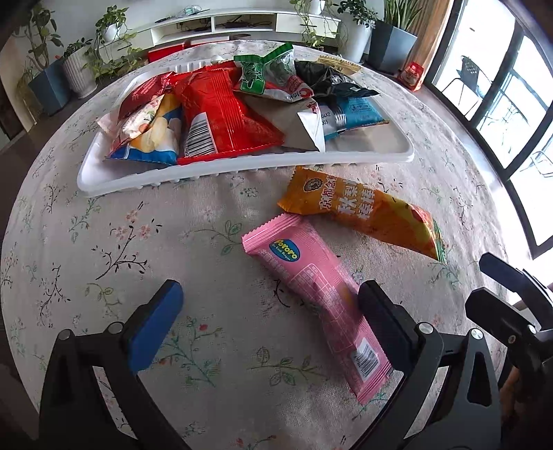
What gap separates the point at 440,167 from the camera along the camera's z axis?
17.0 cm

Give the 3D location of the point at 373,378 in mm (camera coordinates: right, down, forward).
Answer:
(51, 77, 75)

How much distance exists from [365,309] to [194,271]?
92mm

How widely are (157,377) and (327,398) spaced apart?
9.1 centimetres

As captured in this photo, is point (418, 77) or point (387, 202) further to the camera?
point (418, 77)

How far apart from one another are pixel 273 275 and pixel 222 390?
2.75 inches

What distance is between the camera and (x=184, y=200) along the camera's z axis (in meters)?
0.13

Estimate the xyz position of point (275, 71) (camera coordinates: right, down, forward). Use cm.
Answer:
(0.5, -11.5, 13.5)

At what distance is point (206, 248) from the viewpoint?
0.12 metres

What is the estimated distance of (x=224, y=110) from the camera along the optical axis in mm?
118

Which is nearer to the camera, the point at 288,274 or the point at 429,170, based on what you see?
the point at 288,274

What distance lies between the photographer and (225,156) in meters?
0.12

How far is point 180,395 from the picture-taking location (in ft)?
0.26

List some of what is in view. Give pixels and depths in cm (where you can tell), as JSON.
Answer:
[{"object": "white tray", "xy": [241, 166], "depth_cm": 12.3}, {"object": "orange packet", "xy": [363, 215]}, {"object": "pink snack packet", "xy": [311, 287], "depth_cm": 9.9}]

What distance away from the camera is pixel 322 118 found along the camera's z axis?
14.2 cm

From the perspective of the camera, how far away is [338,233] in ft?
0.42

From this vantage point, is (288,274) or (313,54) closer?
(288,274)

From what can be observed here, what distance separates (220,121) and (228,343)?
125 mm
